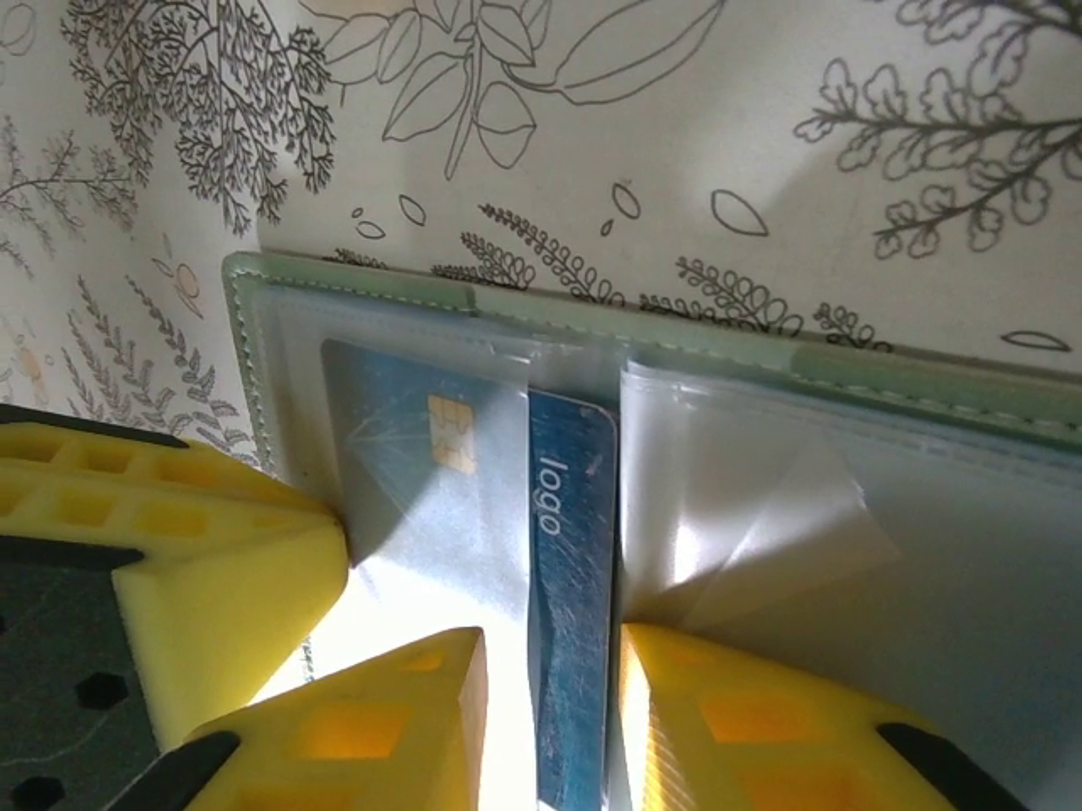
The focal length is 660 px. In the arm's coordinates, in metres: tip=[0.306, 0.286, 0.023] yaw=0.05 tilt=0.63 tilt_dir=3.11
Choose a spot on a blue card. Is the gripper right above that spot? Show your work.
Blue card: at (567, 556)
Where the gripper would land: (578, 631)
Offset right in the picture ≈ -0.002 m
Offset up in the picture ≈ 0.012 m
Picture right, in the arm's axes = (cos(yaw), sin(yaw)) = (cos(0.05), sin(0.05)) = (0.999, 0.050)
Picture up, in the arm's axes = (-sin(yaw), cos(yaw)) = (-0.050, 0.999)
Move = offset right × picture right + offset up × picture up = -0.002 × (0.999, 0.050) + 0.012 × (-0.050, 0.999) = (-0.003, 0.012) m
New position = tip + move = (0.306, 0.286) + (-0.003, 0.012) = (0.303, 0.298) m
Distance to move = √((-0.003)² + 0.012²) = 0.012 m
Lined up (within 0.02 m)? 0.012 < 0.02, so yes
